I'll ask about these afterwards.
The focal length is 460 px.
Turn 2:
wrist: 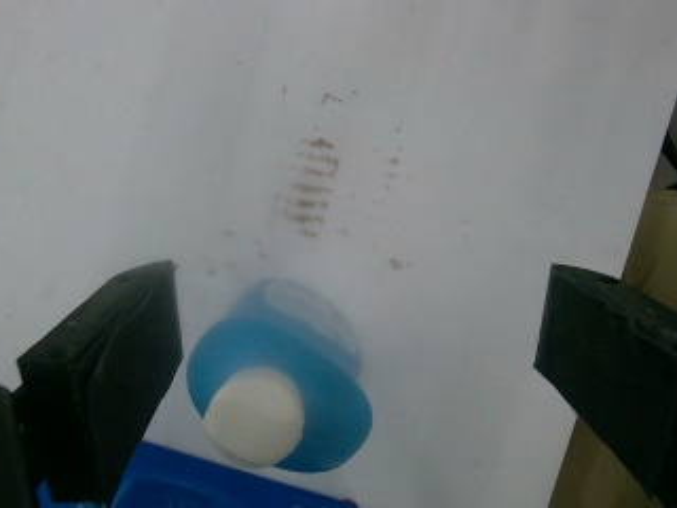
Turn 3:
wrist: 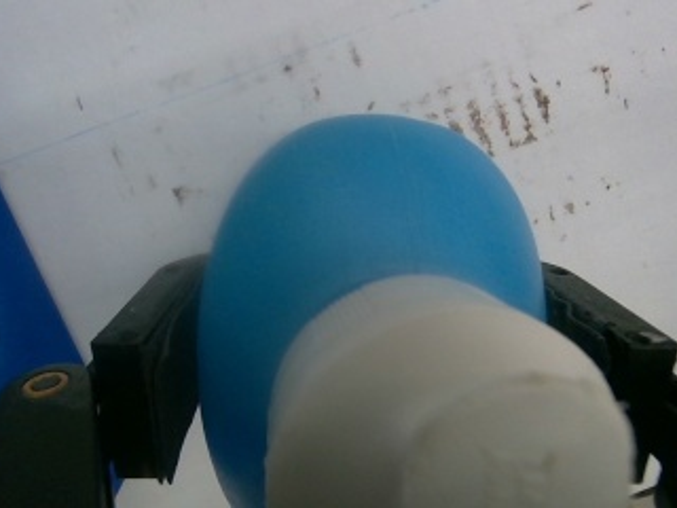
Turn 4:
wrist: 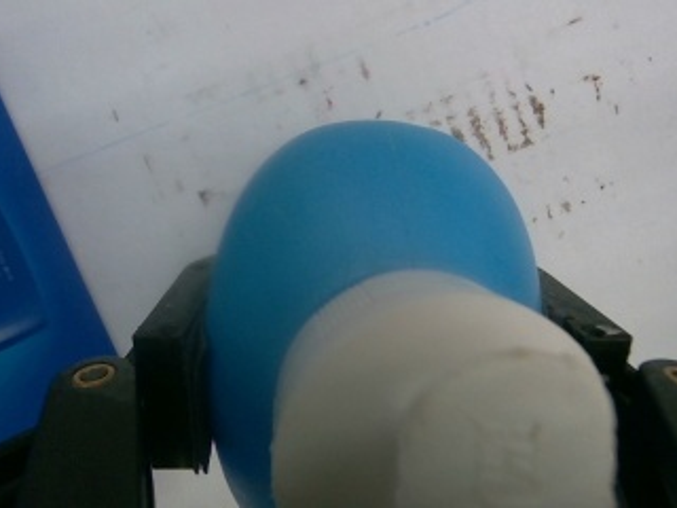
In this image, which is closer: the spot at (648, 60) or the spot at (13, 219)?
The spot at (13, 219)
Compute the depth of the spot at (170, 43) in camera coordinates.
Approx. 21.9 cm
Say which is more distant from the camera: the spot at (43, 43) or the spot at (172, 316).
The spot at (43, 43)
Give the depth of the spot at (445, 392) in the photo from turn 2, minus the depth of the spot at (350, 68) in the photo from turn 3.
13.6 cm
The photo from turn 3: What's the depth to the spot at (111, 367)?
Approx. 6.5 cm
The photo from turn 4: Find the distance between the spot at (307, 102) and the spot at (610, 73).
Approx. 16.2 cm
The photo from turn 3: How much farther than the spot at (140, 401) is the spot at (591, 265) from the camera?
Approx. 18.5 cm
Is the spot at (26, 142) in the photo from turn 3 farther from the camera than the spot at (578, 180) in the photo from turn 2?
No
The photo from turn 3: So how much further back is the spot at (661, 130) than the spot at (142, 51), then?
Approx. 4.4 cm
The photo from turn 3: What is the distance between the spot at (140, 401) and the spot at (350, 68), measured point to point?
Approx. 18.5 cm
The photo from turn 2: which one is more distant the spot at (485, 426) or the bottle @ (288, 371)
The spot at (485, 426)
